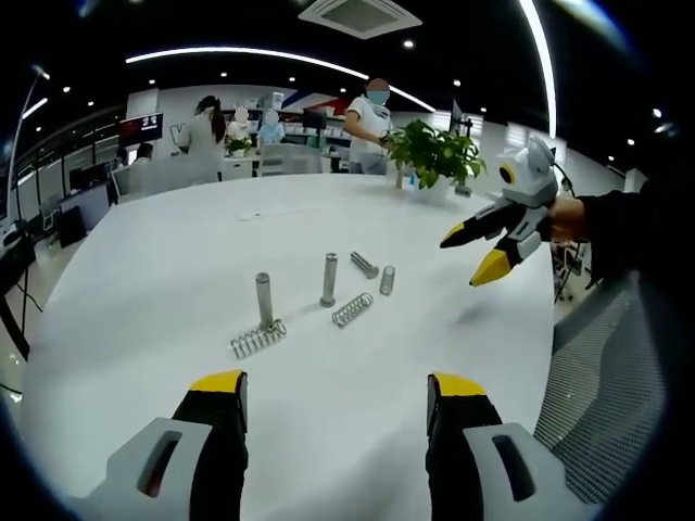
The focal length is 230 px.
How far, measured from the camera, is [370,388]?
0.162 metres

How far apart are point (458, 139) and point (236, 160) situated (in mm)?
2733

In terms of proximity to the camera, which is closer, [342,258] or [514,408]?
[514,408]

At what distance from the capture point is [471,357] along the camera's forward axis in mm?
192

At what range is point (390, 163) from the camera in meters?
0.986

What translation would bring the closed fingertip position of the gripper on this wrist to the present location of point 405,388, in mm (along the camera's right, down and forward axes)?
(47, 36, 47)

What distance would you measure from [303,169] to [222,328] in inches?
105.96

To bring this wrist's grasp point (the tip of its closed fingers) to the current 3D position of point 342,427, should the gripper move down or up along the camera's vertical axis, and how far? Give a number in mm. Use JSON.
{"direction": "down", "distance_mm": 48}

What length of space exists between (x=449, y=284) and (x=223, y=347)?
0.298 m

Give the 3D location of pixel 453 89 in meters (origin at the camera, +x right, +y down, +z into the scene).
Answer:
(2.472, -4.054, 3.500)

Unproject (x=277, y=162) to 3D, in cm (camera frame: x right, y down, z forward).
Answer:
(-79.5, -131.5, 249.8)

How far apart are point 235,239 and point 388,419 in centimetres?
35.5

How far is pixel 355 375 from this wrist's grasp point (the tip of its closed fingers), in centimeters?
6.2

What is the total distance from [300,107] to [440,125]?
11.865ft

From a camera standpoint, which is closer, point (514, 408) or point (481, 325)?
point (514, 408)

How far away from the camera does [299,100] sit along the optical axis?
4.663 meters

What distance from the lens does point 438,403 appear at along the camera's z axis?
3.14 inches

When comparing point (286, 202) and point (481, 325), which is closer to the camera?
point (481, 325)

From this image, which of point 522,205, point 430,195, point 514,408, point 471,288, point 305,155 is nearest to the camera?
point 514,408

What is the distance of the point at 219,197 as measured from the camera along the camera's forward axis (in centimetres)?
63.6

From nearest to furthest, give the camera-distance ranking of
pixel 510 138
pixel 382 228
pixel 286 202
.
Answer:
pixel 382 228 < pixel 286 202 < pixel 510 138

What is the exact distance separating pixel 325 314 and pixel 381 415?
0.119 meters

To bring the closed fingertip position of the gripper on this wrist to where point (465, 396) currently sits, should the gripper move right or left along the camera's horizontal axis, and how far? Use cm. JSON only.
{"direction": "right", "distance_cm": 5.0}

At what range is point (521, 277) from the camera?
369 millimetres

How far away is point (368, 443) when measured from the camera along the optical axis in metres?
0.121

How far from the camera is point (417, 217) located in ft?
2.029

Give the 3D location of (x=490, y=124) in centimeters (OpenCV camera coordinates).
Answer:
(347.0, -344.6, 376.1)
